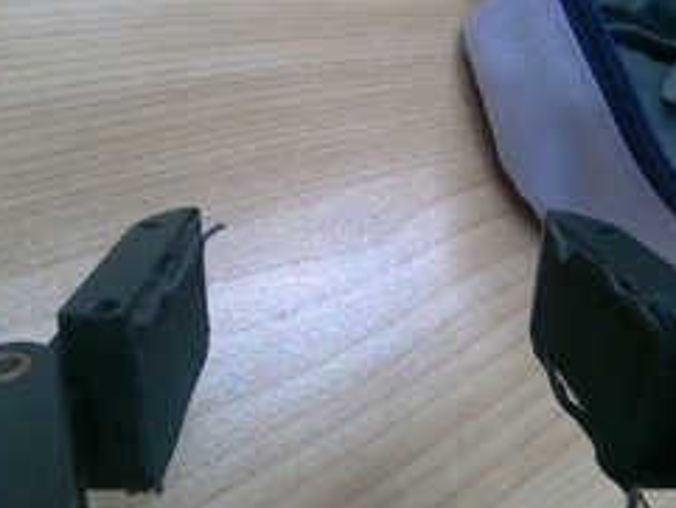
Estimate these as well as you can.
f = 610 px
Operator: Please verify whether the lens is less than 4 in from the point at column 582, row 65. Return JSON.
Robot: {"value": false}
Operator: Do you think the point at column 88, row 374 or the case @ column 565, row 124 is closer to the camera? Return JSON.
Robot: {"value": "point at column 88, row 374"}
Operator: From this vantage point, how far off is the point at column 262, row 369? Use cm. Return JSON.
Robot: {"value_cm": 13}
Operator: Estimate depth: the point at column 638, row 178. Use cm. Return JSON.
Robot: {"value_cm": 14}
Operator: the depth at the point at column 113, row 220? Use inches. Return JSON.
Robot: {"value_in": 5}
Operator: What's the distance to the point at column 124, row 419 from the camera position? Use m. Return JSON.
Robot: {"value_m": 0.07}
